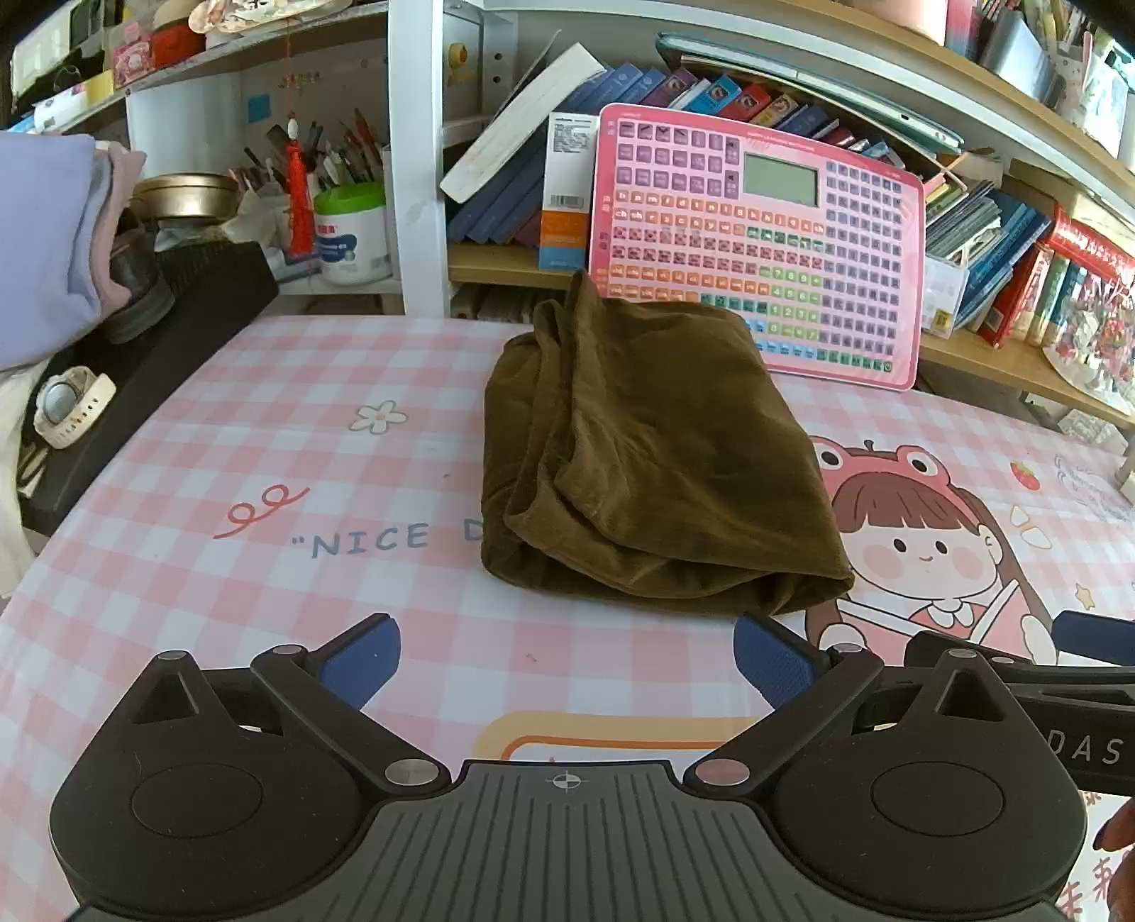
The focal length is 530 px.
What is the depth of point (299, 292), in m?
0.505
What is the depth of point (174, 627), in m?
0.210
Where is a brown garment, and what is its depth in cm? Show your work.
Location: (652, 471)
Endpoints: (485, 433), (814, 452)
Size in pixels = √((814 − 485)² + (452 − 433)²) = 330 px
True size ≈ 16.5 cm
Distance = focal length × true size ÷ size in pixels = 530 × 16.5 ÷ 330 = 26.5 cm
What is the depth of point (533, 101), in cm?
32.7
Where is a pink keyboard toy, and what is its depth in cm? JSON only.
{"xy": [798, 235], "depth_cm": 38.0}
